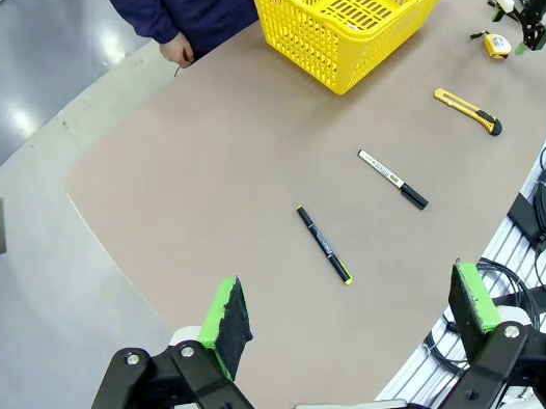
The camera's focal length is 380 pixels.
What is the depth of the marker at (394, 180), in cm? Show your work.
Actual size: about 13.5 cm
Endpoints: (360, 151), (425, 206)
Apparent size = sqrt((425 - 360)^2 + (206 - 151)^2) = 85 px
Distance from the camera = focal length * actual size / apparent size = 380 * 13.5 / 85 = 60.4 cm
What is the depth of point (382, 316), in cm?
49.4
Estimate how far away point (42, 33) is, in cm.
184.2
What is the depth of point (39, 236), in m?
1.29
